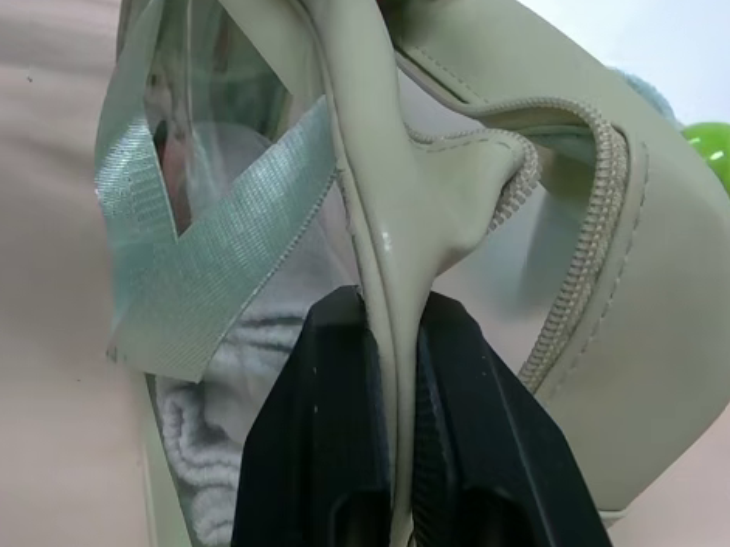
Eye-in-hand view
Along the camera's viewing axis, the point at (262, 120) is 202 mm out.
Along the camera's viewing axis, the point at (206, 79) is 198 mm out.
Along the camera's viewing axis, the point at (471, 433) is 66 mm out.
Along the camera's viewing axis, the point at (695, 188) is 103 mm out.
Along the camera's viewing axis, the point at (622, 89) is 115 mm out.
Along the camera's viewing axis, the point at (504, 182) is 96 mm out.
